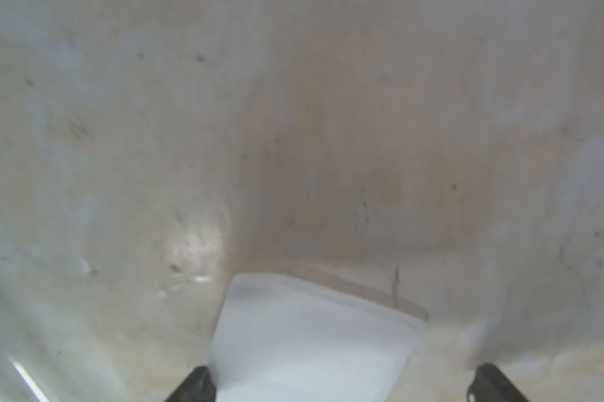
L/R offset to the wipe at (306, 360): Left 0.012 meters.
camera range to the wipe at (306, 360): 0.098 meters.
